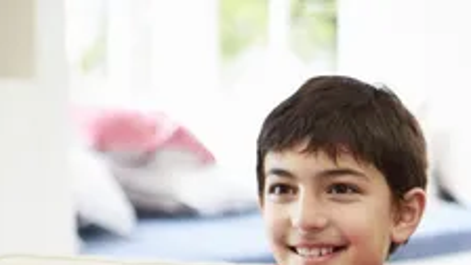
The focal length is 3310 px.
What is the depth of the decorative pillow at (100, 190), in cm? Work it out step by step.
Edges: (76, 146), (127, 237)
Physical size ≈ 18.7 cm
Apparent size = √((127 − 76)² + (237 − 146)²) = 104 px
Distance = focal length × physical size ÷ apparent size = 3310 × 18.7 ÷ 104 = 595.2 cm
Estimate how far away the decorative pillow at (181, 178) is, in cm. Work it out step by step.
Edges: (114, 177), (255, 181)
Physical size ≈ 27.8 cm
Apparent size = √((255 − 114)² + (181 − 177)²) = 141 px
Distance = focal length × physical size ÷ apparent size = 3310 × 27.8 ÷ 141 = 652.6 cm
